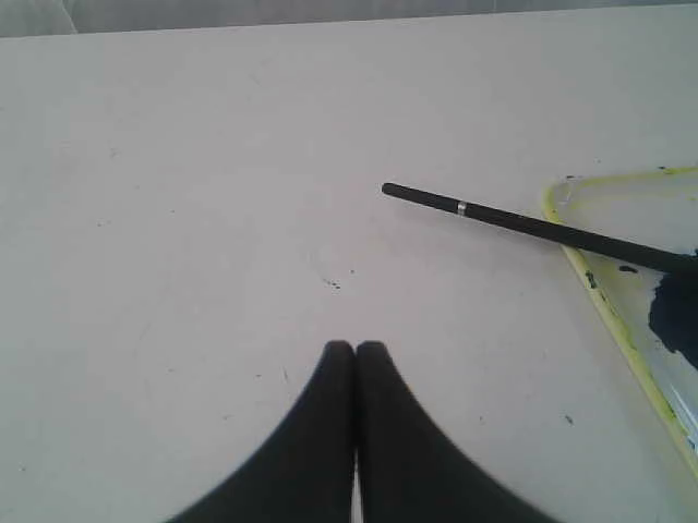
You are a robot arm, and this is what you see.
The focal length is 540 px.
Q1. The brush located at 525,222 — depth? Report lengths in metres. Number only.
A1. 0.333

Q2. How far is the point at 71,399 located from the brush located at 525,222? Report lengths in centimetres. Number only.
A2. 27.5

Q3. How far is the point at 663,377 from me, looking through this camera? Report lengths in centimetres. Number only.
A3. 26.6

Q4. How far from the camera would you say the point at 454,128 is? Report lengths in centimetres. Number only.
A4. 46.8

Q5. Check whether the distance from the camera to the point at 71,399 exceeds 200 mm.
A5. yes

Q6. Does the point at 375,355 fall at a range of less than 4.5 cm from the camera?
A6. no

